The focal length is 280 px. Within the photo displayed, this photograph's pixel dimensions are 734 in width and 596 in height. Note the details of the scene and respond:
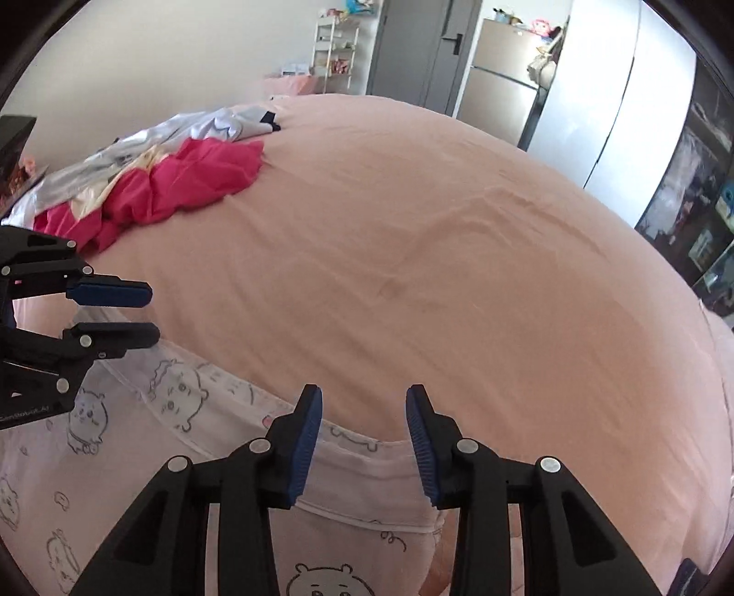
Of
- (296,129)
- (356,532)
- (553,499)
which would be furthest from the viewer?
(296,129)

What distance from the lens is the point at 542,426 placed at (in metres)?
0.141

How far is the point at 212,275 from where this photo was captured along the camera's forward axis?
0.575 feet

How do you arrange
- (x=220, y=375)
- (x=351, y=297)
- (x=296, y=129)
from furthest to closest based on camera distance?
(x=296, y=129), (x=351, y=297), (x=220, y=375)

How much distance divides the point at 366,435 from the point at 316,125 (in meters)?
0.534

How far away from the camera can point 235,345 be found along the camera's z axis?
14.6cm

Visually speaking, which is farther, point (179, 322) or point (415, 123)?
point (415, 123)

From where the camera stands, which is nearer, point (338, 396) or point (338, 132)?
point (338, 396)

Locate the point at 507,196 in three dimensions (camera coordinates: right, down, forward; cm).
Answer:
(20.3, -17.7, 34.8)

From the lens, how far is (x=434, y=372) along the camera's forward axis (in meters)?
0.155

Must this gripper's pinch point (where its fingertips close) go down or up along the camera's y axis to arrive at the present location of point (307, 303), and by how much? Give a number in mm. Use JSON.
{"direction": "up", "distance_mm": 46}

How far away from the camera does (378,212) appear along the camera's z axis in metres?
0.252

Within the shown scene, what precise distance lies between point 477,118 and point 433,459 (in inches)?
74.71

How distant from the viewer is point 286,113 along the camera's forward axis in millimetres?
490

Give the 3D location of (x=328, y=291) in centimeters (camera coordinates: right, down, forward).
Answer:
(-2.5, -1.8, 18.1)

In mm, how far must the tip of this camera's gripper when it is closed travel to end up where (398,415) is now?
21

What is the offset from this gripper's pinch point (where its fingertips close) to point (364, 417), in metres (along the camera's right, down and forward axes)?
(-0.002, 0.012, 0.004)

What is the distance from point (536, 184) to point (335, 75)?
2.040 m

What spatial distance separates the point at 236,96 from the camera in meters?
1.290

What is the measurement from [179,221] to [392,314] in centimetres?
21.0

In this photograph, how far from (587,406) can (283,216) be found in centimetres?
28.8

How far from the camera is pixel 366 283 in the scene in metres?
0.191

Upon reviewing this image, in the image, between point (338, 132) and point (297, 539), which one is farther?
point (338, 132)

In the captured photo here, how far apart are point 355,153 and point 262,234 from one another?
9.02 inches

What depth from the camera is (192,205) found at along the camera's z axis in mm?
218

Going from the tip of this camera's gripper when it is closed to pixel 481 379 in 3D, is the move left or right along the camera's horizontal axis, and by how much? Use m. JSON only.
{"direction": "right", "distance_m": 0.067}

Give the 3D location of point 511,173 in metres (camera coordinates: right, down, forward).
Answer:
(0.277, -0.279, 0.442)
